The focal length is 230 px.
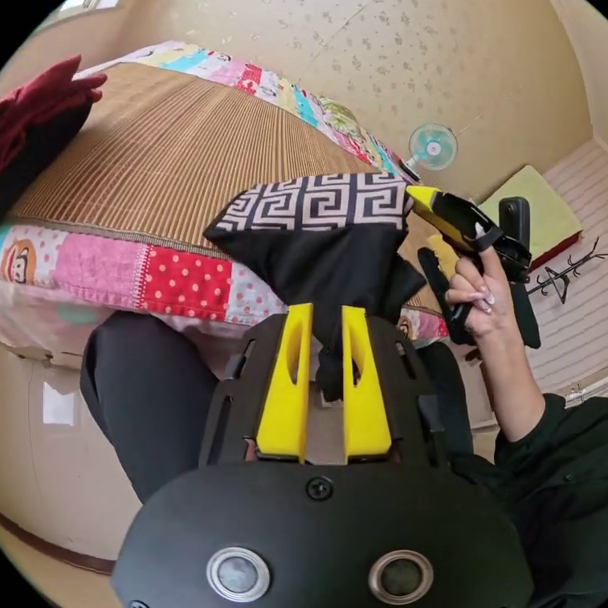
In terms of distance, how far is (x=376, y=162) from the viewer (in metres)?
1.252

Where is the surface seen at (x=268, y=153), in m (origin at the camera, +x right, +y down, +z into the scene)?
(-0.115, -0.447, 0.593)

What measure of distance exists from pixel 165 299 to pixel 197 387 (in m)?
0.131

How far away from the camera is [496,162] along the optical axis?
1689mm

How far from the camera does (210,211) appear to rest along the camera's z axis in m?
0.388

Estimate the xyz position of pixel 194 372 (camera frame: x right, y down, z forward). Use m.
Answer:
(-0.152, 0.092, 0.289)

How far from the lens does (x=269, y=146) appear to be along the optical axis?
61.6 centimetres

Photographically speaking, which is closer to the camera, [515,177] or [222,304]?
[222,304]

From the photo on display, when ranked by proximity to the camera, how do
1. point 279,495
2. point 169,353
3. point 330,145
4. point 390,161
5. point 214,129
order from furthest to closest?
point 390,161 > point 330,145 > point 214,129 > point 169,353 > point 279,495

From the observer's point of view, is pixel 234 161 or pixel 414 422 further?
pixel 234 161

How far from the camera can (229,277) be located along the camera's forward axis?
0.352 meters

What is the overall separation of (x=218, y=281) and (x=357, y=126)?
1680 millimetres

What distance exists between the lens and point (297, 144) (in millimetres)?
736

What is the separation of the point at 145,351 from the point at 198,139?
52.2cm

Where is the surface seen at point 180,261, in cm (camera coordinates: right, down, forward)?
(-18.7, -6.4, 31.6)

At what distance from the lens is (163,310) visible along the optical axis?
0.984 feet

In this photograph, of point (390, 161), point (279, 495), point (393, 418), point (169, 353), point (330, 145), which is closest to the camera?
point (279, 495)

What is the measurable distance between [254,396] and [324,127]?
1.457 m

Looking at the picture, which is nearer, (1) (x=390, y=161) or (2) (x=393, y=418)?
(2) (x=393, y=418)

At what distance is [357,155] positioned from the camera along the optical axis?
111.1 centimetres

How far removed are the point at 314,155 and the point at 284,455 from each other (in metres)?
0.932

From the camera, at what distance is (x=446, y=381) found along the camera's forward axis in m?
0.555

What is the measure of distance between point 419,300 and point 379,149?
1.553m
